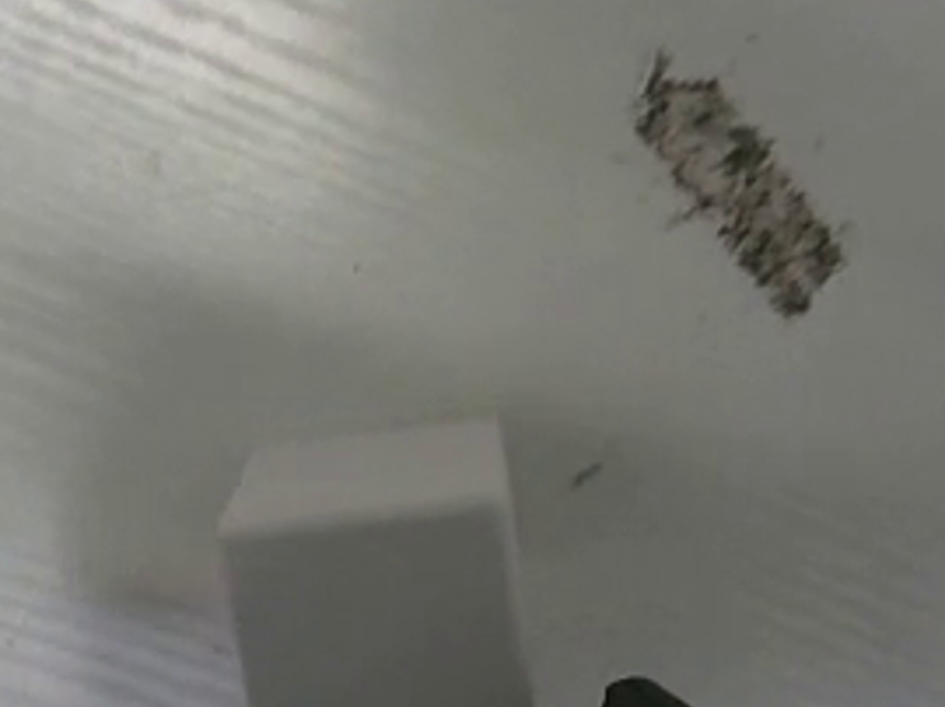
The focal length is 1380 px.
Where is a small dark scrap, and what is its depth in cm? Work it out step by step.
Pixel: (722, 159)
Endpoints: (650, 70), (820, 284)
Span in the image = √((820 − 650)² + (284 − 70)²) = 273 px
True span ≈ 3.0 cm
Depth = focal length × true span / span in the image = 1380 × 3.0 / 273 = 15.2 cm
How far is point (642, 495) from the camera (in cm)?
16.3
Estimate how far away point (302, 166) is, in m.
0.153
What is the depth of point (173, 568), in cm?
17.1
